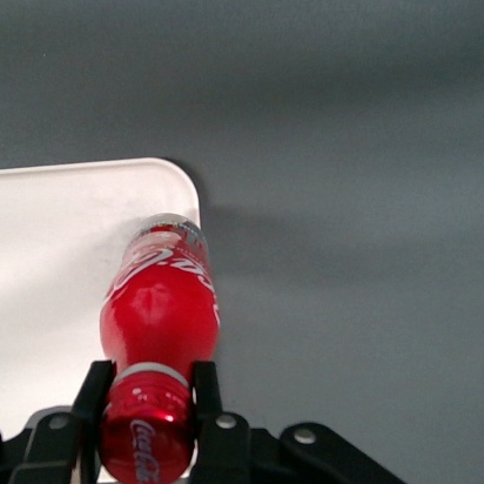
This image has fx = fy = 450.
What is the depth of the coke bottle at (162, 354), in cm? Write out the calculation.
Real size ≈ 3.8 cm
Edge pixels: (106, 355), (212, 354)
Apparent size = √((212 − 106)² + (355 − 354)²) = 106 px
Distance from the camera = focal length × real size / apparent size = 450 × 3.8 / 106 = 16.1 cm
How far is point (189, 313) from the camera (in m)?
0.17
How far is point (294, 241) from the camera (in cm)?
34.1
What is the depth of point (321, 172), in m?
0.33
